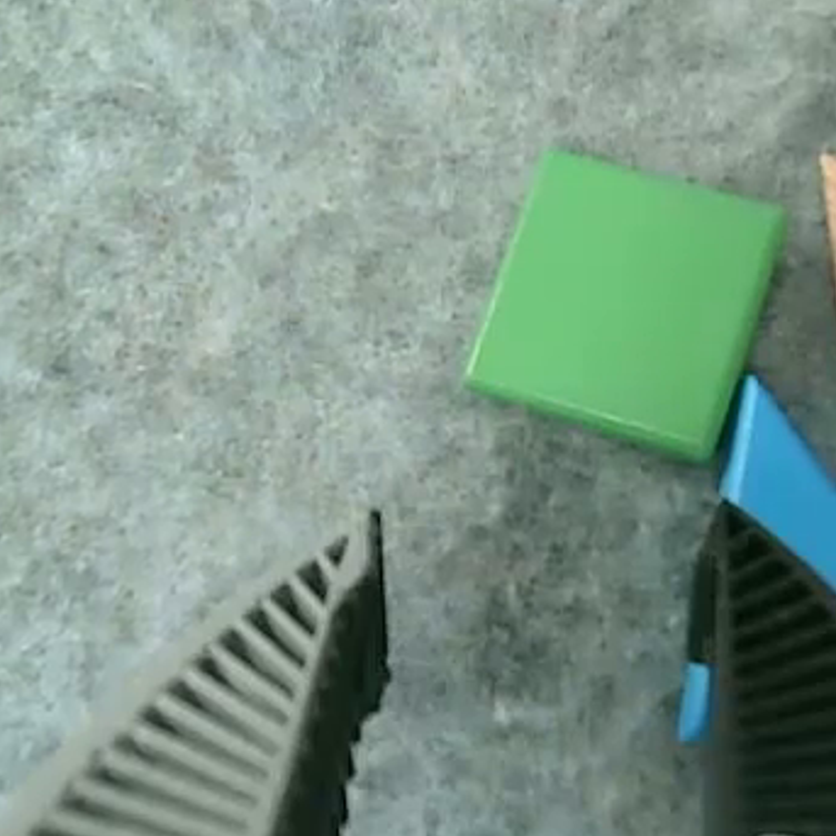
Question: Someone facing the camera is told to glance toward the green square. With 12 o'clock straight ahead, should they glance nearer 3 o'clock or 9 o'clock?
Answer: 9 o'clock

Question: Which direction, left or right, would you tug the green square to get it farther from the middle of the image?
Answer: right

